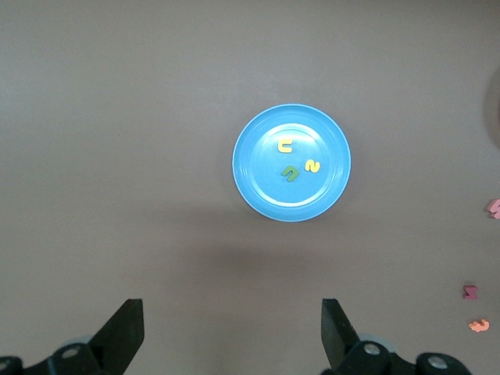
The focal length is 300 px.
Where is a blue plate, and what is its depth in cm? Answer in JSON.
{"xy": [292, 154], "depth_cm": 52.3}
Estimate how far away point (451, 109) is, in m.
0.51
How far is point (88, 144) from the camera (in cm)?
54.1
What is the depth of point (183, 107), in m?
0.53
